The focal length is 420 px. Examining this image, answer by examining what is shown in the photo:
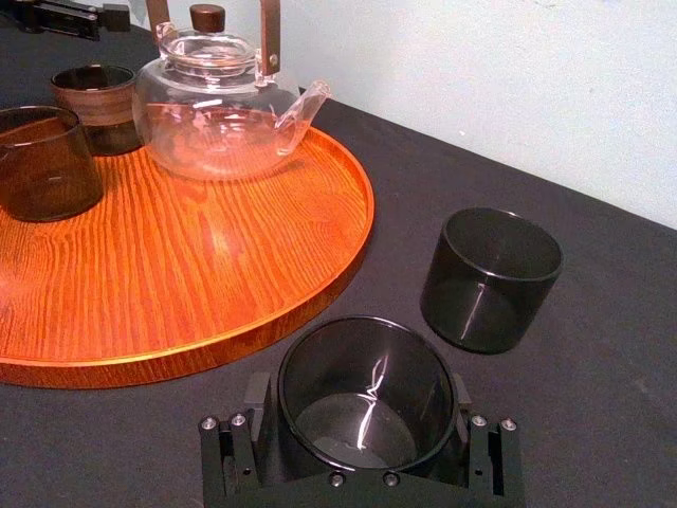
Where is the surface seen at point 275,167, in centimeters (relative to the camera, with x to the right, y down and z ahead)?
(-5.7, -8.1, 36.3)

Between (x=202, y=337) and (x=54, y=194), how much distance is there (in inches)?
6.29

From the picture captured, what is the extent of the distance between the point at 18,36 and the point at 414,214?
71.0cm

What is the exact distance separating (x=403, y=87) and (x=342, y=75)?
92 millimetres

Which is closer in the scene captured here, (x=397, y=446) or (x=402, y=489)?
(x=402, y=489)

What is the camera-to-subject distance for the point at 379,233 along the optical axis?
320mm

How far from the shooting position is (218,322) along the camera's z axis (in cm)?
23.6

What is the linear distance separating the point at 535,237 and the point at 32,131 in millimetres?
364

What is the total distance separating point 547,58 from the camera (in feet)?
1.24

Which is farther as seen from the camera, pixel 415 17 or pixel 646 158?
pixel 415 17

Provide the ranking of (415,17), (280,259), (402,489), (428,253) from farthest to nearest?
(415,17) → (428,253) → (280,259) → (402,489)

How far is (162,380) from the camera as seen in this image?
0.21 meters

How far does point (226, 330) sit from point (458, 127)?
0.36 meters

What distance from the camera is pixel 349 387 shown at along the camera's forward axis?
19.7cm

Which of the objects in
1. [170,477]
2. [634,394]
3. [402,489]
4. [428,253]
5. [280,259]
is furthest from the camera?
[428,253]

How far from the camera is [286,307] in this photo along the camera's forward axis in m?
0.23

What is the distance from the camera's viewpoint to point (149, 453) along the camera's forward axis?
0.18 m

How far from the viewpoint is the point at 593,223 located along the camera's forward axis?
0.36 metres

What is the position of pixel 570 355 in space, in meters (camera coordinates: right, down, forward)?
(0.135, 0.055, 0.242)

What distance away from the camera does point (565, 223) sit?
0.35 metres

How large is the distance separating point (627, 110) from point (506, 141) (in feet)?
0.35

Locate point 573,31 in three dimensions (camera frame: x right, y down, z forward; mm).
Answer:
(201, -198, 356)

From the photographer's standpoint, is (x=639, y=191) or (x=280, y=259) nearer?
(x=280, y=259)
